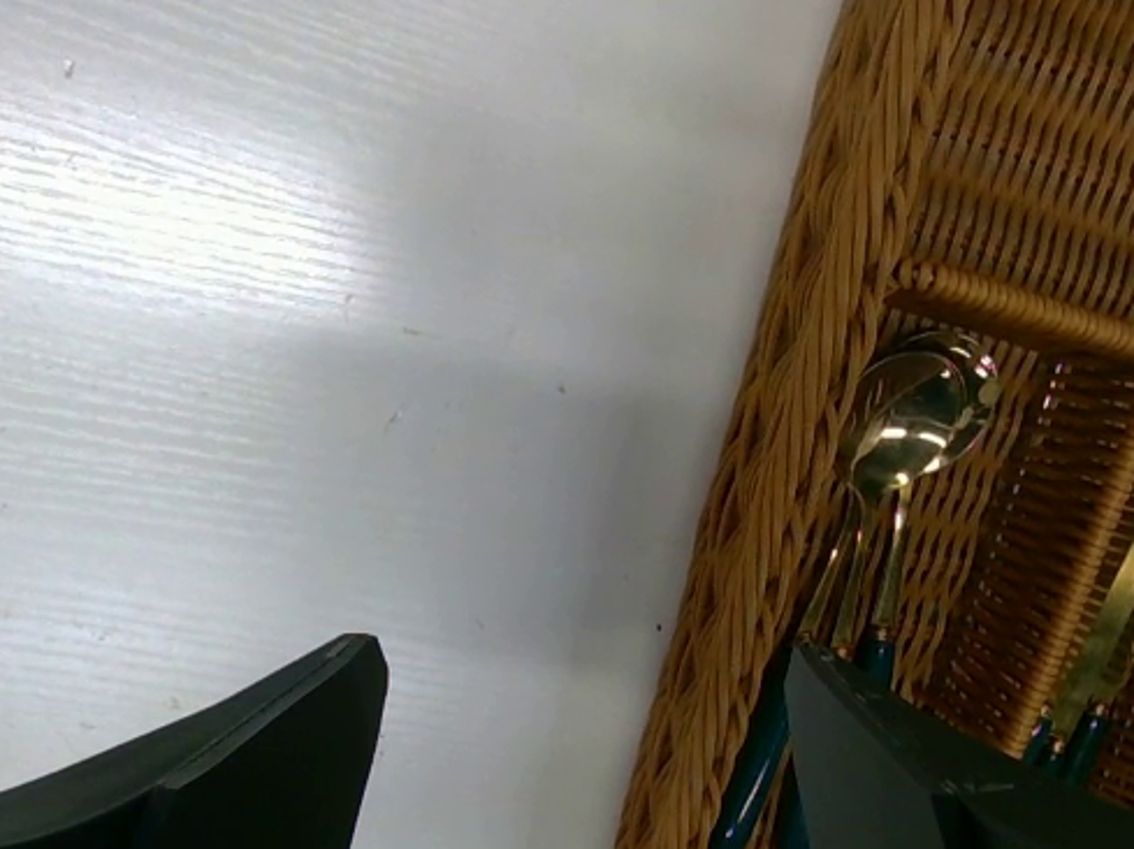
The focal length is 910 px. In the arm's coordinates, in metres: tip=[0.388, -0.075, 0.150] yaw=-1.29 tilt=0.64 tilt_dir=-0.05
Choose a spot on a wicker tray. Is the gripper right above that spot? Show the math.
Wicker tray: pixel (1107, 184)
Where the gripper would land: (491, 489)
Error right in the picture ≈ 0.194 m
Error up in the picture ≈ 0.092 m
Picture right, in the arm's axes = (cos(yaw), sin(yaw)) = (cos(-1.29), sin(-1.29)) = (0.277, -0.961)
Picture up, in the arm's axes = (-sin(yaw), cos(yaw)) = (0.961, 0.277)
Move = error right · picture right + error up · picture up = 0.194 · (0.277, -0.961) + 0.092 · (0.961, 0.277) = (0.142, -0.161) m
New position = tip + move = (0.388, -0.075) + (0.142, -0.161) = (0.530, -0.236) m
Distance to move = √(0.142² + (-0.161)²) = 0.215 m
Lined up (within 0.02 m)? 0.215 ≥ 0.02, so no
